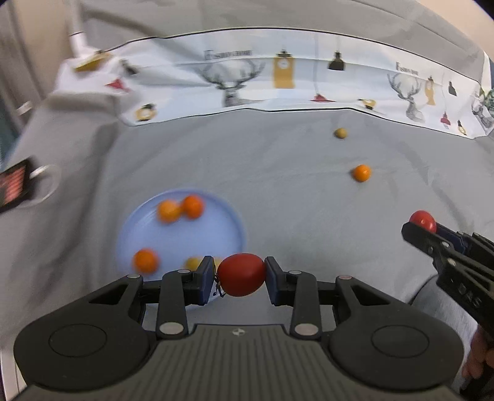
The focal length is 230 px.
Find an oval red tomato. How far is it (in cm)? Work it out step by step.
Location: (241, 274)
Opposite edges: (236, 253), (249, 294)
Size in pixels = √((249 - 236)² + (294 - 253)²) = 43 px
Real size ≈ 2.7 cm
Distance from the camera = focal length · real size / size in pixels = 230 · 2.7 / 43 = 14.4 cm
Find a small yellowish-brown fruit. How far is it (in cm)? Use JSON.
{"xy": [340, 133], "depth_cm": 48.9}
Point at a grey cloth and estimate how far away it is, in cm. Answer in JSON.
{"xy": [278, 185], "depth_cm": 42.0}
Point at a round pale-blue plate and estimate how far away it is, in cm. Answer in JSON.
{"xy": [198, 234], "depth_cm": 35.3}
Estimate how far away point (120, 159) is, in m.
0.441
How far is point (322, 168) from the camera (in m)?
0.444
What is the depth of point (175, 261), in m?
0.327
